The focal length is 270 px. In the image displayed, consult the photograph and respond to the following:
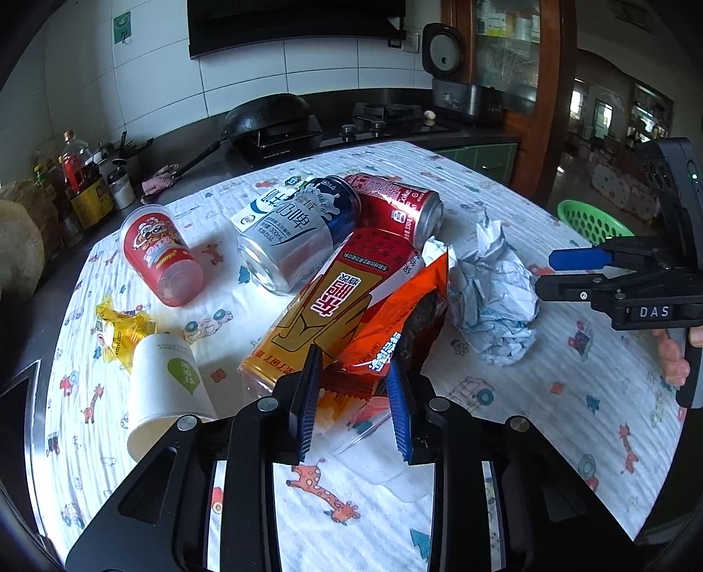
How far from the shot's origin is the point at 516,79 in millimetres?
809

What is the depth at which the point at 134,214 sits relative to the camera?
9.32 inches

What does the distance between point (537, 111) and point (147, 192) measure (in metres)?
1.459

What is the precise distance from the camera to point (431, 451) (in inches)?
2.51

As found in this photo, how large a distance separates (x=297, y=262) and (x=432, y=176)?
343 millimetres

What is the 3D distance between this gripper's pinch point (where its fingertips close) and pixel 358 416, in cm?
6.5

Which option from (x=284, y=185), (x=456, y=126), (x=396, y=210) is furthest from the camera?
(x=456, y=126)

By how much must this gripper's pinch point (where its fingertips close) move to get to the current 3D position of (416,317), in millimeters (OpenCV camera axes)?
(30, -19, -4)

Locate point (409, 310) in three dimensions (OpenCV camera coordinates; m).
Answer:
(0.026, 0.012, 0.125)

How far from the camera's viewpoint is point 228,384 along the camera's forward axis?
18.4cm

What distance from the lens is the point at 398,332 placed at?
4.58 inches

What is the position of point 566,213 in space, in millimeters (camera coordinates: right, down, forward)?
(453, -152, 434)

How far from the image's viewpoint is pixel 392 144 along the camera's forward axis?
592 millimetres

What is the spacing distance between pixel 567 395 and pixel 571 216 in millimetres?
497

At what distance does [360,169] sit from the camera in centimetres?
46.9

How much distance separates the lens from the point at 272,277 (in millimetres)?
207

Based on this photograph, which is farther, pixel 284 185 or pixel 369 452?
pixel 284 185

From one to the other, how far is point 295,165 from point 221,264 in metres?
0.313

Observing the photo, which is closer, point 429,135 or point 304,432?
point 304,432

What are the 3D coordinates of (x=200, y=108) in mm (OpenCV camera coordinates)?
(-568, -646, 726)

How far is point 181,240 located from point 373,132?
71.2 centimetres

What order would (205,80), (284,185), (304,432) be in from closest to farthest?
(304,432) < (284,185) < (205,80)

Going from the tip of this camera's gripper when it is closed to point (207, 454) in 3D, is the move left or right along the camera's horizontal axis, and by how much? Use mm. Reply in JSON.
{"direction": "left", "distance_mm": 43}

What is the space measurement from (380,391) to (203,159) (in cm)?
79.2

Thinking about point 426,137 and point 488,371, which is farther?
point 426,137

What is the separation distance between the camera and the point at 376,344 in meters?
0.117

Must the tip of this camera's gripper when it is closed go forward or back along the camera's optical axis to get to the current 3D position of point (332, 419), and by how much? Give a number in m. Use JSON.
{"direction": "forward", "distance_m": 0.034}
